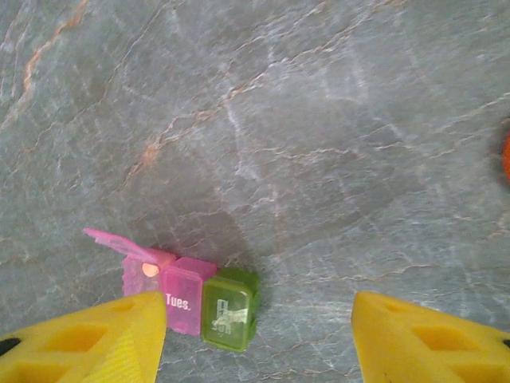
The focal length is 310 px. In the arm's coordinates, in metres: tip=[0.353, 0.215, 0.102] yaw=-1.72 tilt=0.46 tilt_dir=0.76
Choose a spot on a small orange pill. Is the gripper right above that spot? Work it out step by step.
Small orange pill: at (150, 270)
Spot straight below the gripper: (315, 228)
Error right in the picture: about -0.095 m
Error up in the picture: about -0.032 m
Picture right, in the arm's axes = (cos(yaw), sin(yaw)) = (cos(-1.72), sin(-1.72)) = (-0.149, -0.989)
Picture up, in the arm's axes = (-sin(yaw), cos(yaw)) = (0.989, -0.149)
Move = error right * picture right + error up * picture up = -0.095 * (-0.149, -0.989) + (-0.032) * (0.989, -0.149) = (-0.017, 0.099) m
New position = tip + move = (0.353, 0.215) + (-0.017, 0.099) = (0.336, 0.314) m
Length of the move = sqrt((-0.017)^2 + 0.099^2) = 0.100 m
Lined up (within 0.02 m)? 0.100 >= 0.02, so no
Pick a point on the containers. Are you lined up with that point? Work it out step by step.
Containers: at (191, 299)
Spot straight below the gripper: (315, 228)
Error right in the picture: about -0.065 m
Error up in the picture: about -0.043 m
Picture right, in the arm's axes = (cos(yaw), sin(yaw)) = (cos(-1.72), sin(-1.72)) = (-0.149, -0.989)
Picture up, in the arm's axes = (-sin(yaw), cos(yaw)) = (0.989, -0.149)
Move = error right * picture right + error up * picture up = -0.065 * (-0.149, -0.989) + (-0.043) * (0.989, -0.149) = (-0.033, 0.071) m
New position = tip + move = (0.353, 0.215) + (-0.033, 0.071) = (0.320, 0.286) m
Length of the move = sqrt((-0.033)^2 + 0.071^2) = 0.078 m
Lined up (within 0.02 m)? 0.078 >= 0.02, so no
